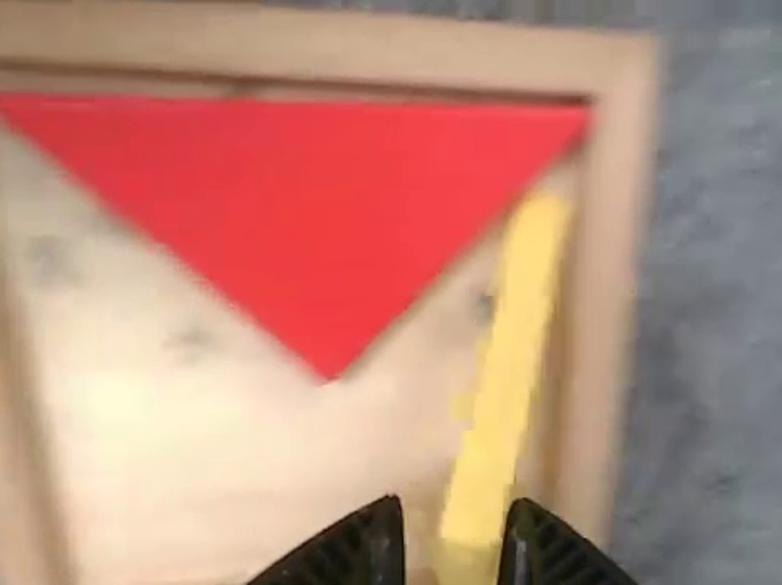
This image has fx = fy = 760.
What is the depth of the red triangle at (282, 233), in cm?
14.1
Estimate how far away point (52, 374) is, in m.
0.151
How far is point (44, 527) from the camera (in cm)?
16.1
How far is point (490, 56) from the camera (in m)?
0.141
